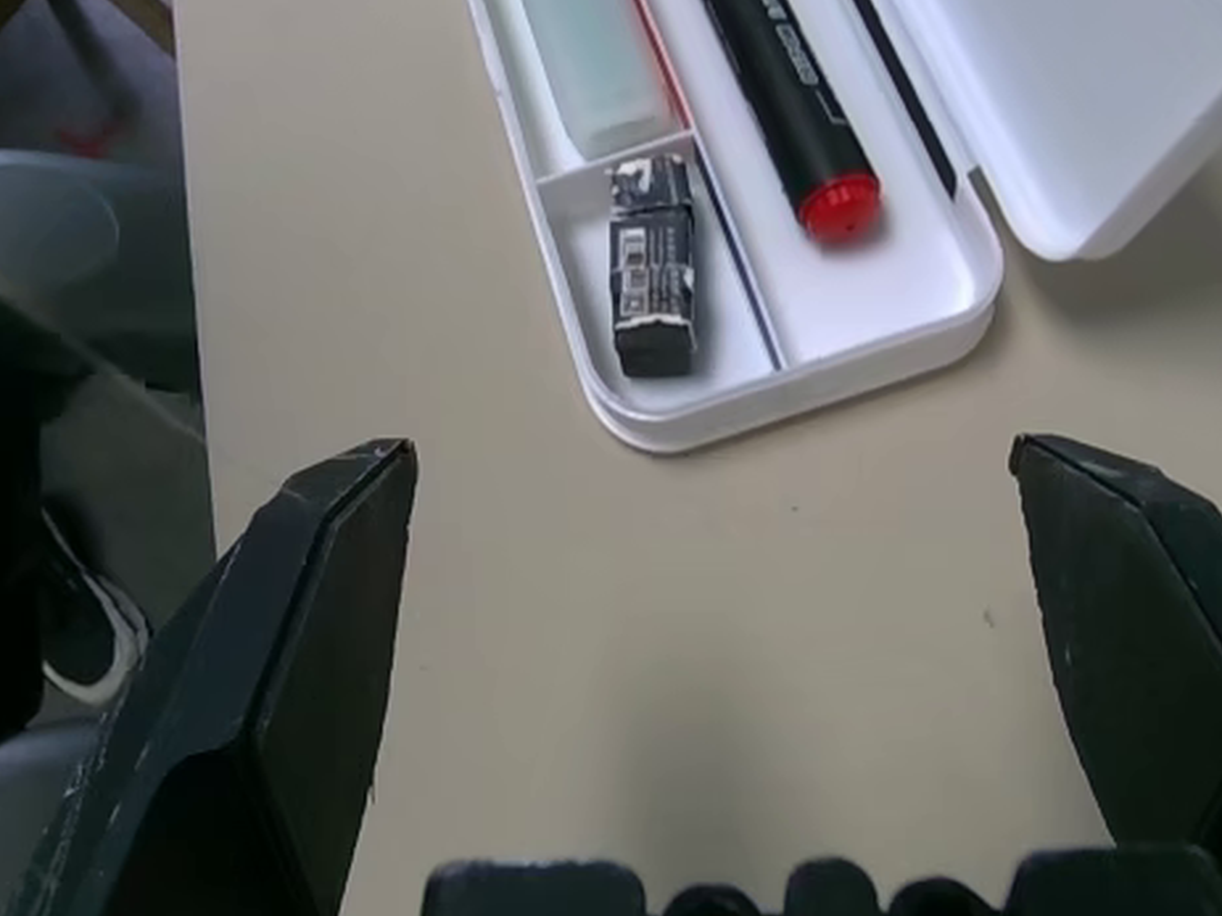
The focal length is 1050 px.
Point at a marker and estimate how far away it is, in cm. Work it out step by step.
Position in the image: (819, 159)
Edges: (723, 46), (794, 11)
Span in pixels = sqrt((794 - 723)**2 + (46 - 11)**2) = 79 px
Physical span ~ 1.7 cm
Distance from the camera = focal length * physical span / span in pixels = 1050 * 1.7 / 79 = 22.6 cm
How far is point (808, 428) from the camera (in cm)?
20.6
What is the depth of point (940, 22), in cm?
21.8
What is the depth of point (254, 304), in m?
0.237
